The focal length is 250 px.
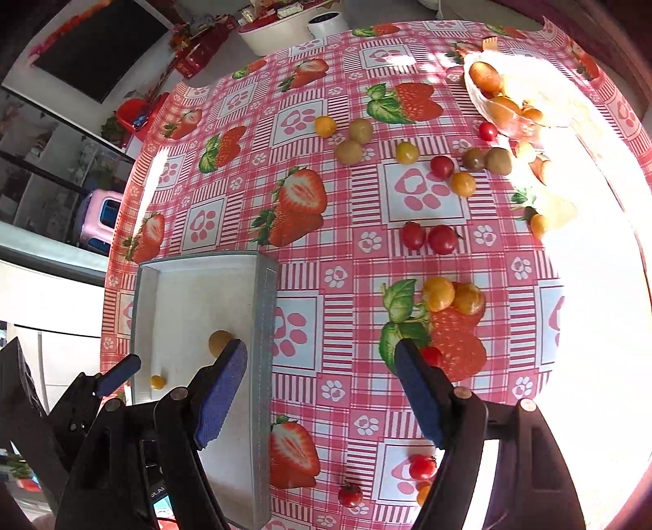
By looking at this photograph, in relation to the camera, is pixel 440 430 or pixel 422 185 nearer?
pixel 440 430

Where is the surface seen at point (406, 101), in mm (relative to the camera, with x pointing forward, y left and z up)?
(216, -96, 197)

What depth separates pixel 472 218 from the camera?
174 mm

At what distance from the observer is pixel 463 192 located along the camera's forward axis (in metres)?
0.17

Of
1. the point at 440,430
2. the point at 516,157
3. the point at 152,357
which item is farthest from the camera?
the point at 152,357

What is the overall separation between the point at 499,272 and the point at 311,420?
19.6 centimetres

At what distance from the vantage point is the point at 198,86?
15.36 inches

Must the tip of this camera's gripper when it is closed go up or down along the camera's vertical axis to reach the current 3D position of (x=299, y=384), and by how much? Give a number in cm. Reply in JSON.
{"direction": "down", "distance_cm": 5.4}

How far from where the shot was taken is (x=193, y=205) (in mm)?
302

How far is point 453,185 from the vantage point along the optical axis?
0.573 ft

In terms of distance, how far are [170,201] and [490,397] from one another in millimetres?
459

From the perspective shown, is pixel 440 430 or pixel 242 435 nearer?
pixel 440 430

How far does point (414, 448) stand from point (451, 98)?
1.131ft

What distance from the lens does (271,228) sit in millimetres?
243

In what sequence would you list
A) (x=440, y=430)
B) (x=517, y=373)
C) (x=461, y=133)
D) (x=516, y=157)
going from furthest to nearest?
(x=461, y=133) > (x=516, y=157) > (x=517, y=373) > (x=440, y=430)

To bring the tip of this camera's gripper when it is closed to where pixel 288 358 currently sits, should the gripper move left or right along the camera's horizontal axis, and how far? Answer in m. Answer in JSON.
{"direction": "left", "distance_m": 0.028}

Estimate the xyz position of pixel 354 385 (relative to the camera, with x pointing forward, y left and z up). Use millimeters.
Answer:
(184, -27, -84)

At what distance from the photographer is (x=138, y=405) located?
6.8 cm

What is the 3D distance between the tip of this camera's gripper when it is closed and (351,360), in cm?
7.0

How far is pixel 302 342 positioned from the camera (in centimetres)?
20.7

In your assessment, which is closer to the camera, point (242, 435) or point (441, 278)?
point (441, 278)

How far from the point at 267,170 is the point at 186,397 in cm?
25.4

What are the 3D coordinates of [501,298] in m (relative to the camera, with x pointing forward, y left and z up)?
(0.154, -0.138, -0.015)

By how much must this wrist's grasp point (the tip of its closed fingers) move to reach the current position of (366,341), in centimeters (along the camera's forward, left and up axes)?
(5.9, -3.5, -1.2)

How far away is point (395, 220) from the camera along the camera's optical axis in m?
0.20

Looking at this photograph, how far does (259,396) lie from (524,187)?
29.4 cm

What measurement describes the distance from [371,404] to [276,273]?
0.14m
